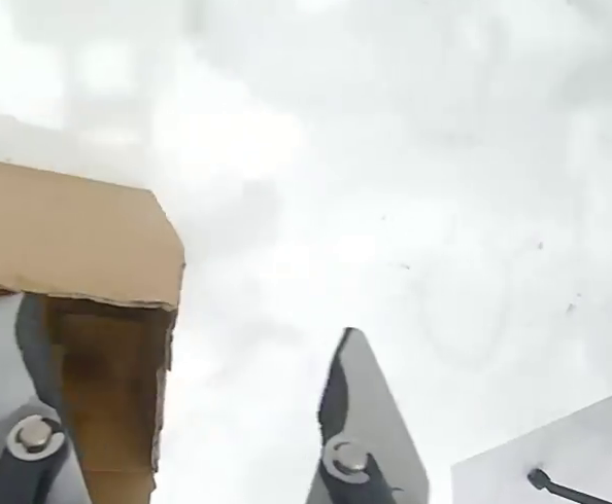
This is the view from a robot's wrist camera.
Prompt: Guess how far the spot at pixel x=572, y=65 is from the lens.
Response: Depth: 27.0 cm.

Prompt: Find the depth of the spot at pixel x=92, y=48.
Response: It's roughly 18.1 cm from the lens.

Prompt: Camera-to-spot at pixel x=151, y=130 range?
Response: It's about 19.8 cm away.

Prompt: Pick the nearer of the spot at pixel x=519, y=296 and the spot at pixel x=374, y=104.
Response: Should be the spot at pixel x=374, y=104.

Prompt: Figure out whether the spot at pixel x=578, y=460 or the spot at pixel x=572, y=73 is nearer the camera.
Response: Pretty sure it's the spot at pixel x=572, y=73.

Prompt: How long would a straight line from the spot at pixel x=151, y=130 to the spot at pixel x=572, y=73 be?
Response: Straight line: 20.0 cm.

